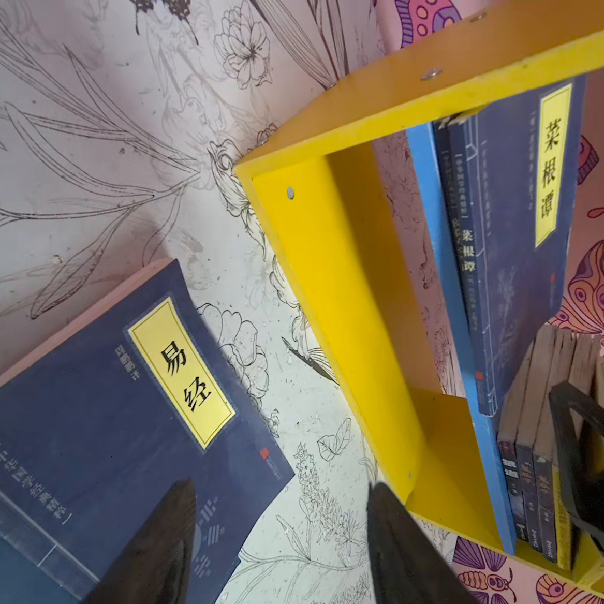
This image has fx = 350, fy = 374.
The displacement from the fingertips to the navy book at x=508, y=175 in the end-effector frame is 13.5 cm to the right, 5.9 cm up and 14.8 cm forward.
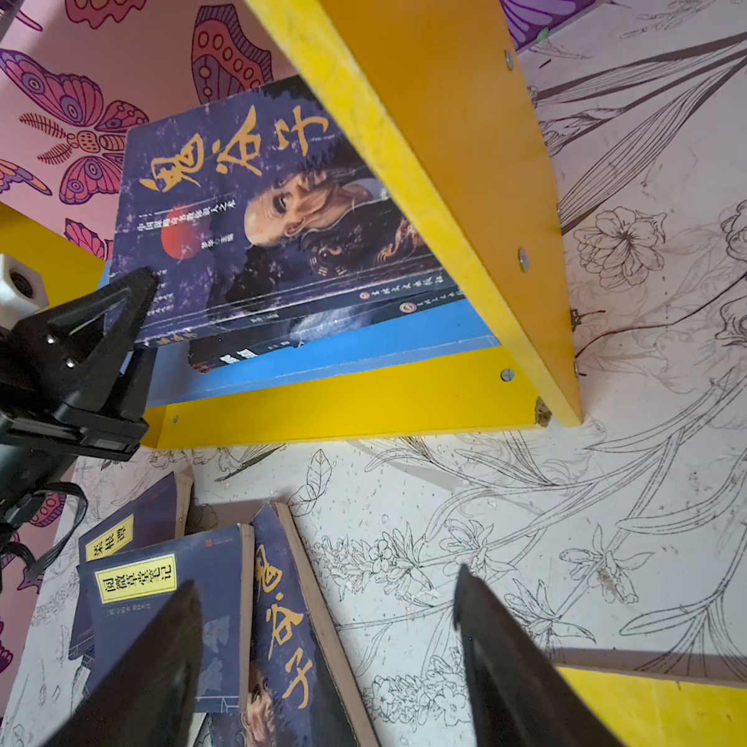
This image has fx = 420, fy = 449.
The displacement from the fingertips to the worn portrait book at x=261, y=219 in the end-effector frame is 3.3 cm to the left, 4.9 cm up and 18.1 cm forward.
